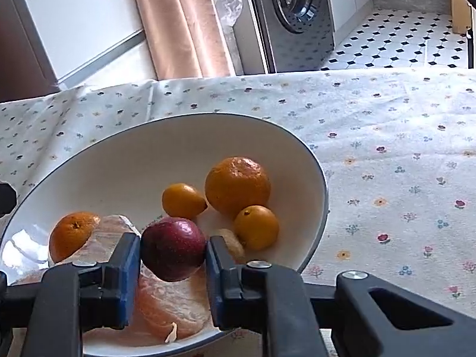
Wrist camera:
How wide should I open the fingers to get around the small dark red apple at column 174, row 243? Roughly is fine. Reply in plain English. Somewhere near 0.02 m.
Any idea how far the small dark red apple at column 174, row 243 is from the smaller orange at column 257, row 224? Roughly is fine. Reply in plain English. ~0.12 m
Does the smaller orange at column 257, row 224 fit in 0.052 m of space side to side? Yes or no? yes
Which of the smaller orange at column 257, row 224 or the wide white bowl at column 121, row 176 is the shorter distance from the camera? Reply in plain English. That's the smaller orange.
